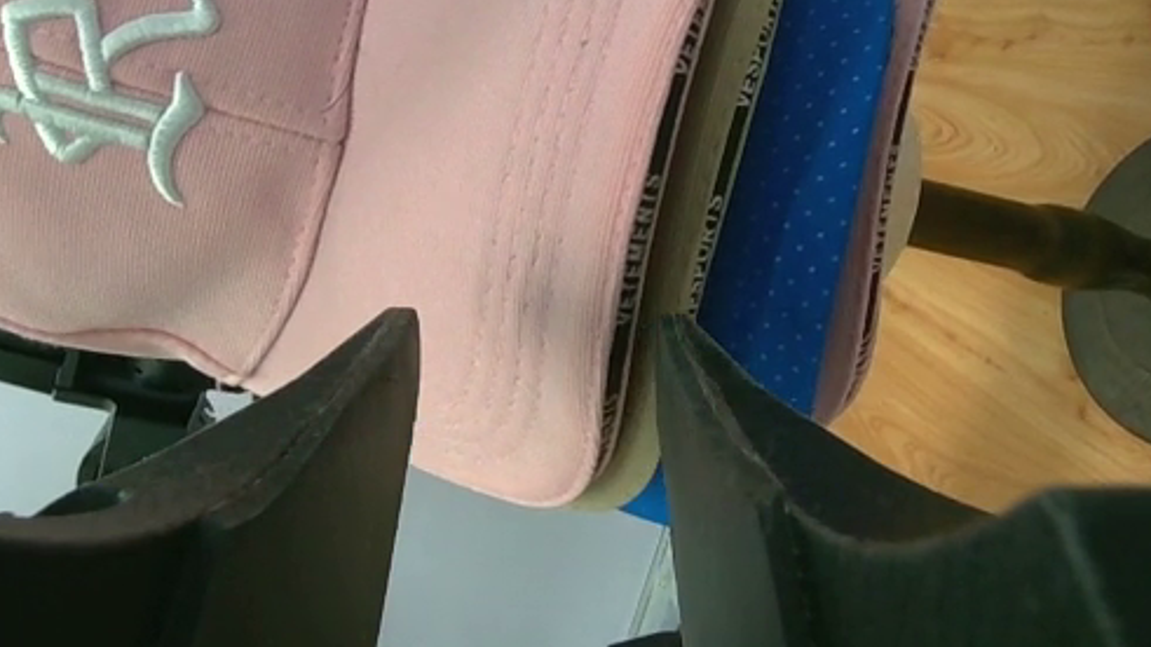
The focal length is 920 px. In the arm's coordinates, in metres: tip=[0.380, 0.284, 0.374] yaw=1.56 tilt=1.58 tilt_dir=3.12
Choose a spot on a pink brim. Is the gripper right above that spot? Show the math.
Pink brim: pixel (535, 221)
Where the gripper would land: (590, 346)
Gap right in the image ~ 0.006 m, ignoring height (the point only appears left of the landing spot because of the viewpoint)
Gap up in the image ~ 0.019 m
Image right, in the arm's axes = (cos(yaw), sin(yaw)) = (cos(1.56), sin(1.56)) = (0.011, 1.000)
Image up, in the arm's axes = (-sin(yaw), cos(yaw)) = (-1.000, 0.011)
Move = gap right * image right + gap up * image up = 0.006 * (0.011, 1.000) + 0.019 * (-1.000, 0.011) = (-0.019, 0.006) m
Target = tip + move = (0.380, 0.284) + (-0.019, 0.006) = (0.361, 0.290) m
Distance to move = sqrt((-0.019)**2 + 0.006**2) = 0.01992 m
Lined up (within 0.02 m)? 0.01992 < 0.02, so yes
